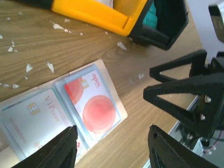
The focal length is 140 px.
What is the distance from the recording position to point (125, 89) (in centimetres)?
24.5

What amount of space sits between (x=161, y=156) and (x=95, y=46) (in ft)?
0.606

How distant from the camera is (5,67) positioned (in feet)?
0.477

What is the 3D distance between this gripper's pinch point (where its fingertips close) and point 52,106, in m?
0.092

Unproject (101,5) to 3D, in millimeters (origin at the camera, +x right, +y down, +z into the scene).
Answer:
(-12, -104, 178)

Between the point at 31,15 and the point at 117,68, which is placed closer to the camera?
the point at 31,15

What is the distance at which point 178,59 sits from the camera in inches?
7.65

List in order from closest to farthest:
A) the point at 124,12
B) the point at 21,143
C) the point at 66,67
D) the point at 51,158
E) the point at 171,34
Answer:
the point at 51,158
the point at 21,143
the point at 66,67
the point at 124,12
the point at 171,34

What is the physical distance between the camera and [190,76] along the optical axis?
0.655 feet

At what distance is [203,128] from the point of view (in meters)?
0.136

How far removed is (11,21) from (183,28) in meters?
0.286

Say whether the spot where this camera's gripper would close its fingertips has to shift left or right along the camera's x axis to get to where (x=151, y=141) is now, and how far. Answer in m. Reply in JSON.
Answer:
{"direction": "right", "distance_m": 0.026}

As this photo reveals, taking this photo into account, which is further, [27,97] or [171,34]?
[171,34]

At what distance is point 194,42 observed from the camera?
1.567 feet

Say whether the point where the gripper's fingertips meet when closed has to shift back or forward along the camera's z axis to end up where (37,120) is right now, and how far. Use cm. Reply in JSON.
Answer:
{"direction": "forward", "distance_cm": 4.8}

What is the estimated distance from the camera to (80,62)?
7.87 inches

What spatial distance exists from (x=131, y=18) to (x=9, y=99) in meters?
0.192

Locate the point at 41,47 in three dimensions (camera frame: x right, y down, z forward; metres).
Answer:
(-0.087, -0.047, 0.170)

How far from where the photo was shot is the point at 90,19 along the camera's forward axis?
18.3 cm

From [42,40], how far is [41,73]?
0.141 ft

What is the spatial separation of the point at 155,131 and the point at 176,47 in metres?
0.372

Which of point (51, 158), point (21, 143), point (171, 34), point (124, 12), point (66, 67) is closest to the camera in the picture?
point (51, 158)

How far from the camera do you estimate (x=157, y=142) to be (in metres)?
0.080

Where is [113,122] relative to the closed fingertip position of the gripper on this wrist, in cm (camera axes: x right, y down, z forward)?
(0.2, 2.2, 11.0)

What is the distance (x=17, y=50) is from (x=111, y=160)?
19.2 centimetres

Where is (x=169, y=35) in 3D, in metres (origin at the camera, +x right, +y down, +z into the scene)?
(0.122, -0.105, 0.286)

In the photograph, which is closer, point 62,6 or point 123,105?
point 62,6
